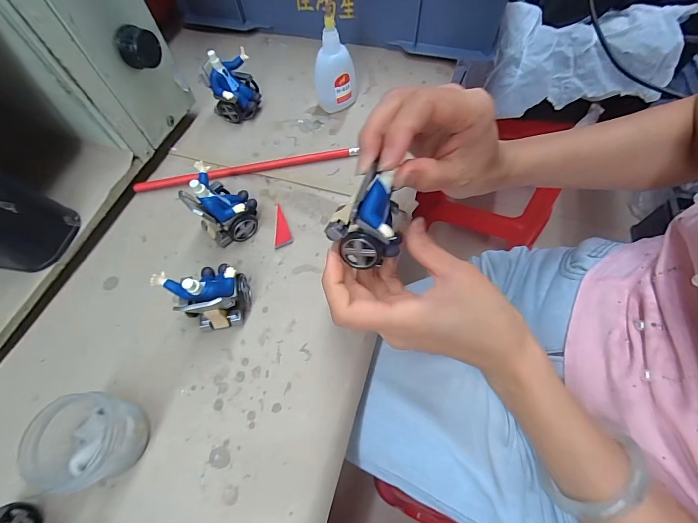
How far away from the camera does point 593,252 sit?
1.157 ft

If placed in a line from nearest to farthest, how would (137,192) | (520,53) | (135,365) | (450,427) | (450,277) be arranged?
1. (450,277)
2. (135,365)
3. (450,427)
4. (137,192)
5. (520,53)

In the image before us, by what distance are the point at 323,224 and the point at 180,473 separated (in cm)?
21.6

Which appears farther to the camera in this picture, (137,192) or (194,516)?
(137,192)

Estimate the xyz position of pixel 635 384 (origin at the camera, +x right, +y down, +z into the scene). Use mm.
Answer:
(207, 89, 252)

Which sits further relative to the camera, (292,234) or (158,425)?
(292,234)

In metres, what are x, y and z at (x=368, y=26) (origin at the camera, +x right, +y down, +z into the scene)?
(0.024, -0.282, 0.418)

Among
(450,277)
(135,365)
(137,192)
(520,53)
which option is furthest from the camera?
(520,53)

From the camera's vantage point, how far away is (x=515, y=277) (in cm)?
39.3

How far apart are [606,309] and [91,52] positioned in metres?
0.461

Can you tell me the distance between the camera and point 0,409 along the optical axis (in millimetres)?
257

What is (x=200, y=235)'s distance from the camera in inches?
12.53

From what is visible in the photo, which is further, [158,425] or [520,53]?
[520,53]

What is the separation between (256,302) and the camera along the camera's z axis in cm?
28.9

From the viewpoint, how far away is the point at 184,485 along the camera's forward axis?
232mm

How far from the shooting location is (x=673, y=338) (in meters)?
0.248

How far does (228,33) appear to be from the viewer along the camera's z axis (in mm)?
461

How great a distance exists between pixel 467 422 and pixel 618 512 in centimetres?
11.6

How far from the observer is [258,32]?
45.9 cm

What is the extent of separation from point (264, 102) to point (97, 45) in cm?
16.1

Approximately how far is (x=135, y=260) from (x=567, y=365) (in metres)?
0.382

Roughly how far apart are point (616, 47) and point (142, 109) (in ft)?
2.204

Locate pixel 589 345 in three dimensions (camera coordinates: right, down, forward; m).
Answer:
(0.196, 0.068, 0.283)
